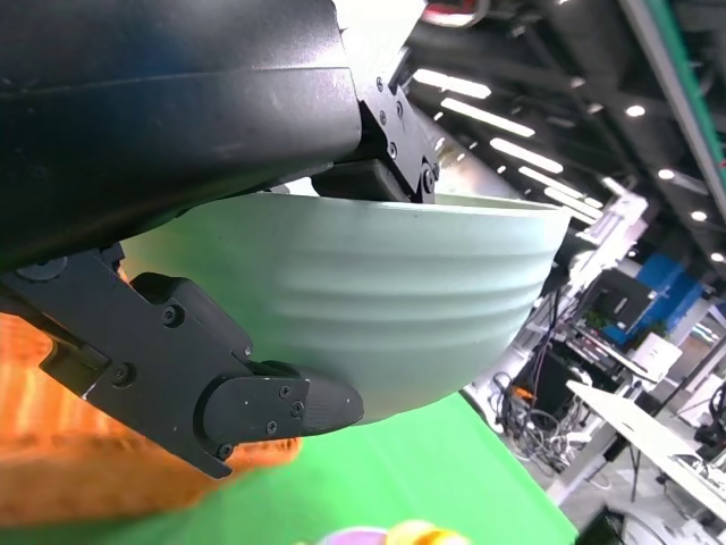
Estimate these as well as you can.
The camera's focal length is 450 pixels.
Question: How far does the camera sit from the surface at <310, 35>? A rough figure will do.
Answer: The depth is 89mm.

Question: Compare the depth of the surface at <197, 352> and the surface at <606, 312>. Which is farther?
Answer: The surface at <606, 312> is further.

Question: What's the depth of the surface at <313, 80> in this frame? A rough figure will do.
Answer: The camera is 89mm from the surface at <313, 80>.

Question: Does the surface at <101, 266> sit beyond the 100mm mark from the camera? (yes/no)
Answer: No

